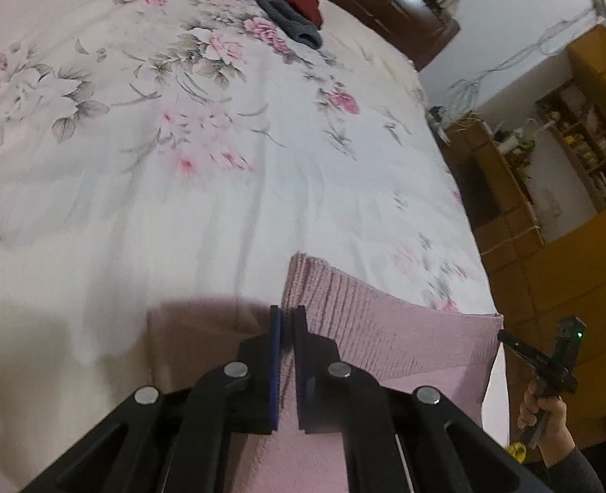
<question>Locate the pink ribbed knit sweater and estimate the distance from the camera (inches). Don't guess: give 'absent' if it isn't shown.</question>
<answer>(383, 339), 7.3 inches</answer>
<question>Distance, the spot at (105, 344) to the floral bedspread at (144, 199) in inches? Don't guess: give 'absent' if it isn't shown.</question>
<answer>I get 5.3 inches.</answer>
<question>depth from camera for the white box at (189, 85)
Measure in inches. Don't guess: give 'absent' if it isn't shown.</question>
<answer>absent</answer>
